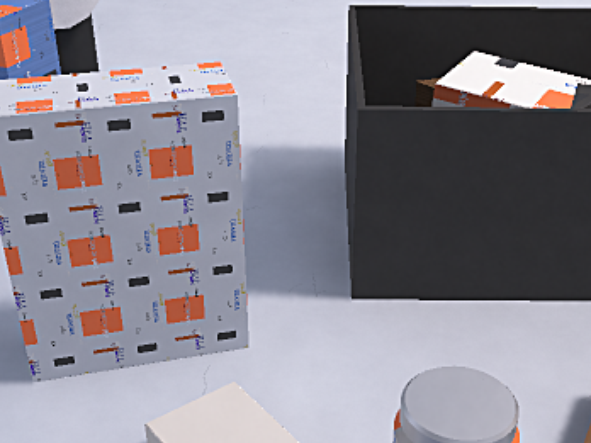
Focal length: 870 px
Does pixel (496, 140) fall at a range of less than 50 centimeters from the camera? no
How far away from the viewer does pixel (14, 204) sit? The estimated depth of pixel (14, 204) from the camera is 56.8 centimeters.
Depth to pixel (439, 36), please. The z-distance from the camera to pixel (439, 36) is 87.3 centimeters.
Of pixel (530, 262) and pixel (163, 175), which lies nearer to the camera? Of pixel (530, 262) and pixel (163, 175), nearest the camera position is pixel (163, 175).
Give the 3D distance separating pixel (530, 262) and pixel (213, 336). In the real scene, pixel (530, 262) and pixel (213, 336) are separated by 26.3 centimeters, point to point.
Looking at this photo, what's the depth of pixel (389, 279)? From where the picture was taken, pixel (389, 279) is about 71.6 centimeters away.
